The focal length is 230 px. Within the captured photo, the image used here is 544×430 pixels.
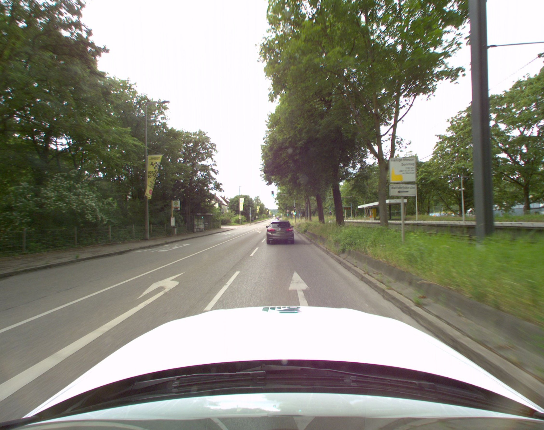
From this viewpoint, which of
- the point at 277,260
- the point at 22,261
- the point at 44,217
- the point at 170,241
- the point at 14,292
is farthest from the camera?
the point at 170,241

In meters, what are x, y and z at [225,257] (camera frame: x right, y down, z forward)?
(-1.88, 1.70, 9.48)

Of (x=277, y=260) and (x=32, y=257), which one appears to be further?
(x=32, y=257)

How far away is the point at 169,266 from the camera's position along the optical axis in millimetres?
7916

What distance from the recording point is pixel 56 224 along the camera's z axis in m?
12.8

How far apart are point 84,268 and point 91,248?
6.08 m

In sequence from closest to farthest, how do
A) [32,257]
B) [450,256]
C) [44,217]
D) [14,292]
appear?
[450,256]
[14,292]
[32,257]
[44,217]

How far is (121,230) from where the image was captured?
18.1 metres

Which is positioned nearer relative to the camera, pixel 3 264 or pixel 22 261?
pixel 3 264

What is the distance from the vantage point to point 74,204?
11549mm

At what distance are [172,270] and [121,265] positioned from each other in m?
2.93

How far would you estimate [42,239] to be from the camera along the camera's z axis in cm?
1149

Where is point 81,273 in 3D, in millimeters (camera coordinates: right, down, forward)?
(-5948, 1807, 7448)

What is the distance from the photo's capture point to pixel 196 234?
26753mm

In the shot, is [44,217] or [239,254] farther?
[44,217]

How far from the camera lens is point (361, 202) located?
51602 mm

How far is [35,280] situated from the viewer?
671 cm

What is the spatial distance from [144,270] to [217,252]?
3.99 metres

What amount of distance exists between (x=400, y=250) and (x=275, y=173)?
1312 centimetres

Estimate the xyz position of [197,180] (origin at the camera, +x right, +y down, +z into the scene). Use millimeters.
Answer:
(-9515, -4298, 30168)

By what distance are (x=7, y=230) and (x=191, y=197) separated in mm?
20227

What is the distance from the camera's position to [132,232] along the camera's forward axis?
18.4 m

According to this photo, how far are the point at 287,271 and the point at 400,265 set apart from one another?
3057 millimetres
